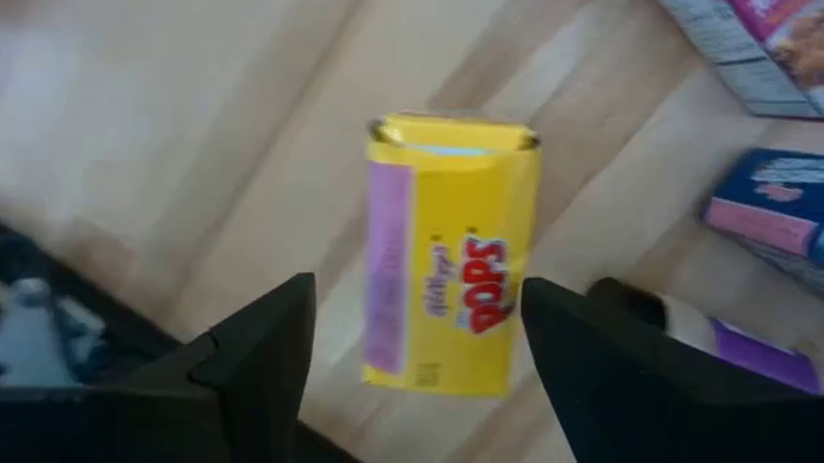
Are the gripper fingertips closer than 350 millimeters to the pink Raisin Bran carton at column 744, row 2?
A. No
B. Yes
B
For alignment with the blue carton at column 762, row 209, what lateral step should the arm take?
A. 143 millimeters right
B. 143 millimeters left
A
From the camera, how far is the blue carton at column 762, row 209?
A. 108 millimeters
B. 180 millimeters
C. 300 millimeters
D. 64 millimeters
B
how far left-right is the yellow carton at column 454, row 166 relative to the hand
7 millimeters right.
If the hand keeps moving straight where it points, how far until the fingertips are level with the yellow carton at column 454, row 166?
6 millimeters.
